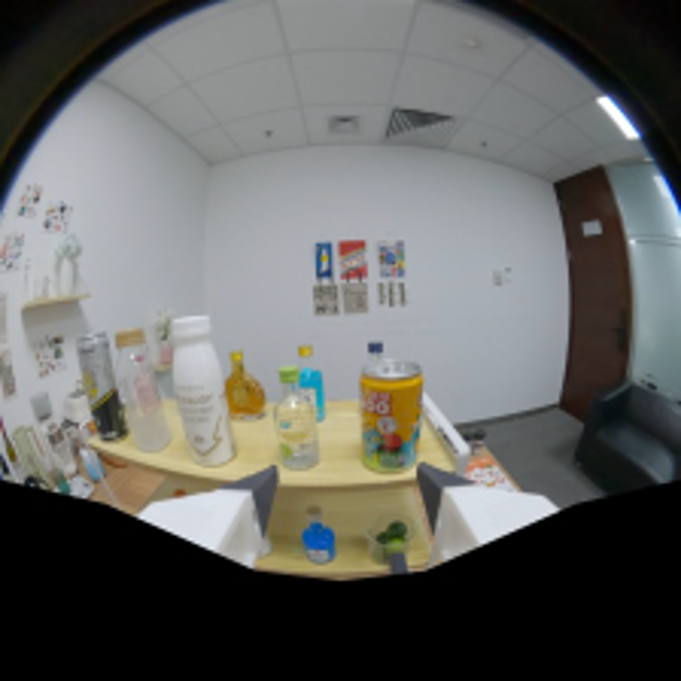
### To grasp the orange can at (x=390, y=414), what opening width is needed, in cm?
4.8 centimetres or so.

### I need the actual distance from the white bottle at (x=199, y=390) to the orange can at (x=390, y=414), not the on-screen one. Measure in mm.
They're about 168 millimetres apart.

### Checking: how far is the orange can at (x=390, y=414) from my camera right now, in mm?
Roughly 204 millimetres.

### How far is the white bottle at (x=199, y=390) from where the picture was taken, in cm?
I'd say 21.3 centimetres.

